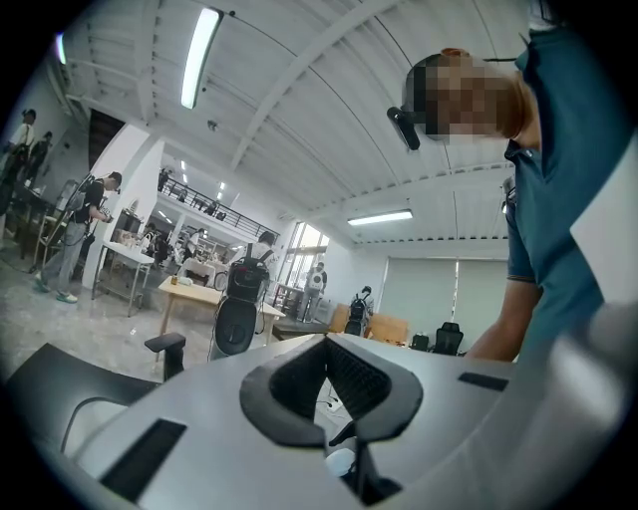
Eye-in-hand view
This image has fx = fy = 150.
In three-dimensional space, how far apart are the black high-backed office chair at (x=236, y=322) and the spot at (x=194, y=292) (m)? Format: JSON

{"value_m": 0.64}

Compute the depth of the spot at (x=194, y=292) in camera coordinates. Report lengths in m. Format: JSON

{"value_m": 1.23}

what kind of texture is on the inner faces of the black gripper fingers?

The inner faces have a ridged, grid-like texture.

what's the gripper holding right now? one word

Nothing

What is the direct line distance between point (x=443, y=344) and point (x=364, y=243) (m)? Format: JSON

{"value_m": 3.26}

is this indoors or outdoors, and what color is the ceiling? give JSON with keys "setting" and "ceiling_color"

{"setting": "indoors", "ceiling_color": "white"}

